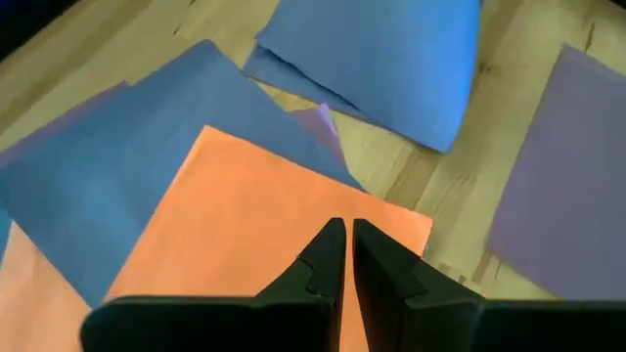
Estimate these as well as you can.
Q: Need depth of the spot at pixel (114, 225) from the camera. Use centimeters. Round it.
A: Approximately 27 centimeters
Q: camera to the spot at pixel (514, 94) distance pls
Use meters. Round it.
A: Approximately 0.37 meters
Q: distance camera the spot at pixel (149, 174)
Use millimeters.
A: Approximately 284 millimeters
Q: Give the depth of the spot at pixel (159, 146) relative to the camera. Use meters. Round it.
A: Approximately 0.29 meters
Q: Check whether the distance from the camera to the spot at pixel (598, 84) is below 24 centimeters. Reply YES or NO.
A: NO
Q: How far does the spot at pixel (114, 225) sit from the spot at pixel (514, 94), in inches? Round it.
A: Approximately 17 inches
